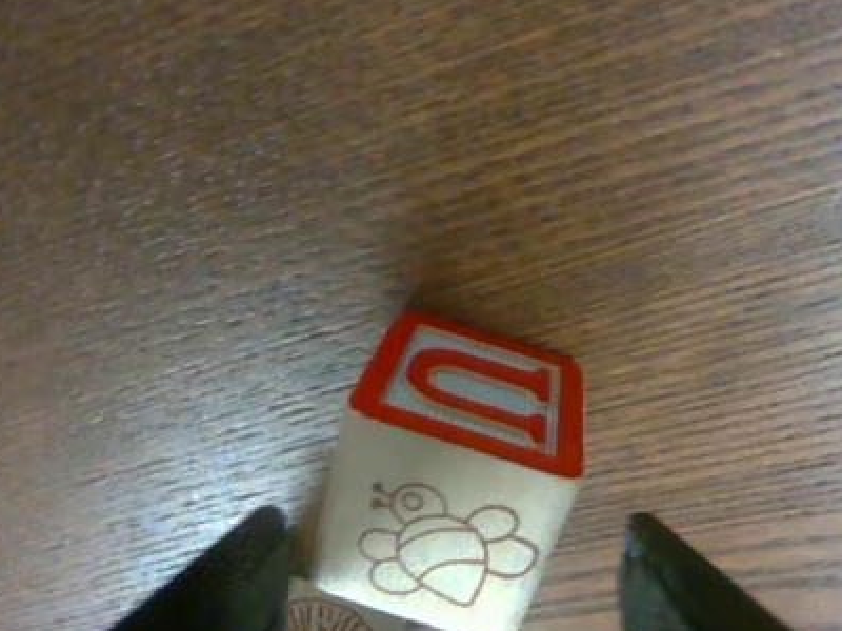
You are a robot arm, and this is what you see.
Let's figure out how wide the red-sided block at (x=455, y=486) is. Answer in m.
0.029m.

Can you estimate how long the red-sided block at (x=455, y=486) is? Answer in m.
0.041m.

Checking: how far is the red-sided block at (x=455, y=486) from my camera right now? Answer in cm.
8.2cm.

